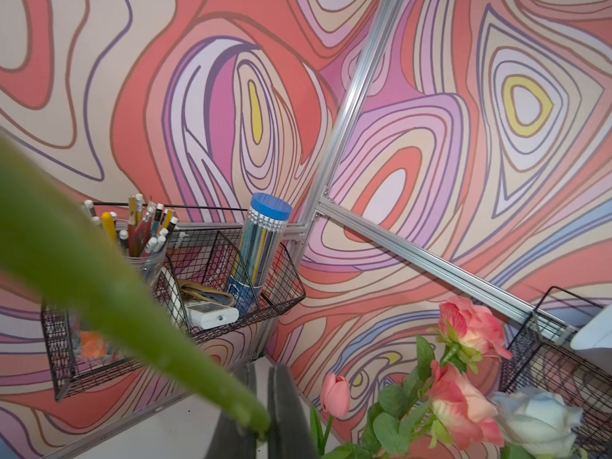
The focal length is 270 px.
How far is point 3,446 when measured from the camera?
35.4cm

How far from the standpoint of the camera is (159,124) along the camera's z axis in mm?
343

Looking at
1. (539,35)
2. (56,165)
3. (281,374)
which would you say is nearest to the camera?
(281,374)

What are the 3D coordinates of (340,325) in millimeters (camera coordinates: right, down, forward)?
(82, 230, 707)

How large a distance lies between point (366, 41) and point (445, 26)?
147 millimetres

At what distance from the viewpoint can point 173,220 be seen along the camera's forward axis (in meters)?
0.289

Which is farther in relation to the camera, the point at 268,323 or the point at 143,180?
the point at 268,323

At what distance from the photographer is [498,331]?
0.356 meters

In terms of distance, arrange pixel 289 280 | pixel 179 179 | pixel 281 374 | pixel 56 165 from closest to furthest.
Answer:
pixel 281 374, pixel 56 165, pixel 179 179, pixel 289 280

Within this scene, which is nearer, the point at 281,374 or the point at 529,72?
the point at 281,374

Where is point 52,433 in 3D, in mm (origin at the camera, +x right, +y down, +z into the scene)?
(-446, 336, 409)

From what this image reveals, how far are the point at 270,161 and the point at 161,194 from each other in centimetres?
23.2

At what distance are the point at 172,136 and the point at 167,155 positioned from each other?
0.090 ft

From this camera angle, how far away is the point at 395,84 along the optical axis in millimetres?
617

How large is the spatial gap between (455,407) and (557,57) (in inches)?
20.81

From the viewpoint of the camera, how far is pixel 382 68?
2.063ft

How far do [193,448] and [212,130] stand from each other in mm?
559

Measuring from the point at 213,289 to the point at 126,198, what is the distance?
0.178 metres

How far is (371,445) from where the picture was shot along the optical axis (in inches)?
13.35

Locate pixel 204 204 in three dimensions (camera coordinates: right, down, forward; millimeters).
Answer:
(-184, -42, 453)

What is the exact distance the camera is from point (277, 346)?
0.817m

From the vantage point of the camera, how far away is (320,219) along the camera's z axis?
0.727m

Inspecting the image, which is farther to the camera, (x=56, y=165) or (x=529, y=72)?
(x=529, y=72)
